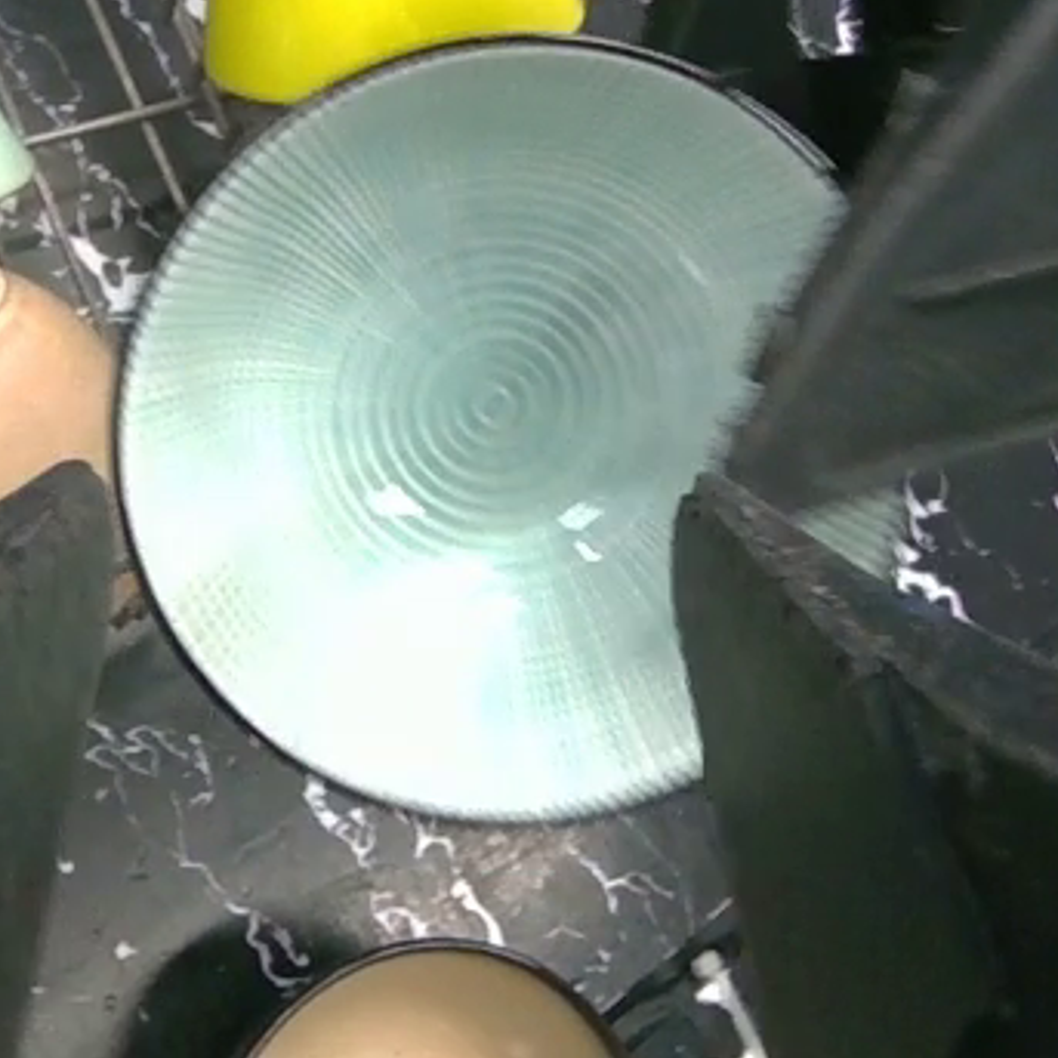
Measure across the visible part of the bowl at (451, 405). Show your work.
Physical size ≈ 10.6 cm
Edges: (352, 792), (546, 39)
Apparent size = √((546 - 352)² + (792 - 39)²) = 778 px
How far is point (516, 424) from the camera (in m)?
0.206
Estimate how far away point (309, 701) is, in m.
0.189
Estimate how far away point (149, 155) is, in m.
0.467
